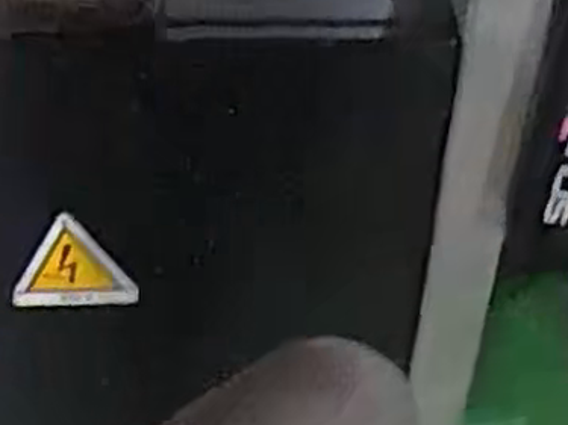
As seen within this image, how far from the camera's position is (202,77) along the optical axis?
30.53 inches

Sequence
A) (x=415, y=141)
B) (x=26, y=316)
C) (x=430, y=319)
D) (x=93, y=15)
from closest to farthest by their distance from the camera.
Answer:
(x=93, y=15)
(x=415, y=141)
(x=26, y=316)
(x=430, y=319)

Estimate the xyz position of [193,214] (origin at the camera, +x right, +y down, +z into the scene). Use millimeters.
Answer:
(-75, 1, 857)

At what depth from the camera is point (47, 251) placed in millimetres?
872

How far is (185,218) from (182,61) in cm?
15.0

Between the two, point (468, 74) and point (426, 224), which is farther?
point (426, 224)

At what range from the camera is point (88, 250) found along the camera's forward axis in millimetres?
872

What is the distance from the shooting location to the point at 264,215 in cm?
86.0

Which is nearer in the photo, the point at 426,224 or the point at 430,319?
the point at 426,224

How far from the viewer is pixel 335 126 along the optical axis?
0.809 metres

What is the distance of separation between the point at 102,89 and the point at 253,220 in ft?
0.550

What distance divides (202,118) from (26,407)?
322mm

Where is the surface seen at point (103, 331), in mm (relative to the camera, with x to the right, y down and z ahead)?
(-157, 104, 907)

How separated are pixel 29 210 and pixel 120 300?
0.361 ft

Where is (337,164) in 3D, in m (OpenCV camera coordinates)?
(0.043, -0.039, 0.832)

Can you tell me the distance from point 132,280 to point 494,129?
0.330 m

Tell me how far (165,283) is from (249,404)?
22.5 cm

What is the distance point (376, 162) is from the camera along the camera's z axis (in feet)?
2.724

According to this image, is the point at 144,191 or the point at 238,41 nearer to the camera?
the point at 238,41

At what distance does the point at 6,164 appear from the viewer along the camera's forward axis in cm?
83.1

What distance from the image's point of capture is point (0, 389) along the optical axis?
0.926 metres

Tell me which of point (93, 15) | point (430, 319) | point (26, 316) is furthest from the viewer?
point (430, 319)

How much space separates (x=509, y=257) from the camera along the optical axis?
147.6cm
